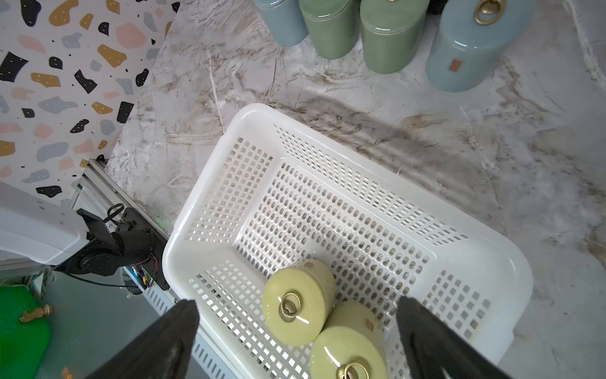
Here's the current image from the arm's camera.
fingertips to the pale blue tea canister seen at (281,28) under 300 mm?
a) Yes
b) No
b
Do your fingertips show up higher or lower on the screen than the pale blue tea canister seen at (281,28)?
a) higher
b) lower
b
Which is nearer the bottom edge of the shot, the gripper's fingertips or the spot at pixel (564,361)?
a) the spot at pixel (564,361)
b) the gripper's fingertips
a
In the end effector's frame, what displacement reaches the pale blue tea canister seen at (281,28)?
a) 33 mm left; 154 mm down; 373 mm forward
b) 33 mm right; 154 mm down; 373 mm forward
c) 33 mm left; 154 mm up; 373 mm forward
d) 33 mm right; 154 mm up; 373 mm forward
c
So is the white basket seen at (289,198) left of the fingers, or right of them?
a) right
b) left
b
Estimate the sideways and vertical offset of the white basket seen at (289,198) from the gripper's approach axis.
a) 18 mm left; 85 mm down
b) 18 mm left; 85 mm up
a
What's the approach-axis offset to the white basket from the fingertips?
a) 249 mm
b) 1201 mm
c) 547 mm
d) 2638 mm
a
